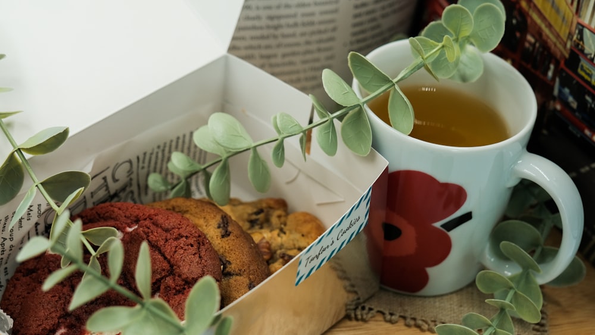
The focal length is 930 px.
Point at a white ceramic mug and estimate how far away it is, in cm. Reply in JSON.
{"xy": [462, 186], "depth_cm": 41.6}
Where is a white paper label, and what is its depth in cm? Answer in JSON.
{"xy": [334, 238], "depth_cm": 39.9}
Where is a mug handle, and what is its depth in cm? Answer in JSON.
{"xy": [564, 206], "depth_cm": 41.5}
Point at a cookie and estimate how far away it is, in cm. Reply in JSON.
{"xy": [225, 244], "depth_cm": 41.9}
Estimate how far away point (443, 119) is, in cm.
45.5
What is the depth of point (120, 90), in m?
0.448
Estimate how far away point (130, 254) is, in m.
0.405
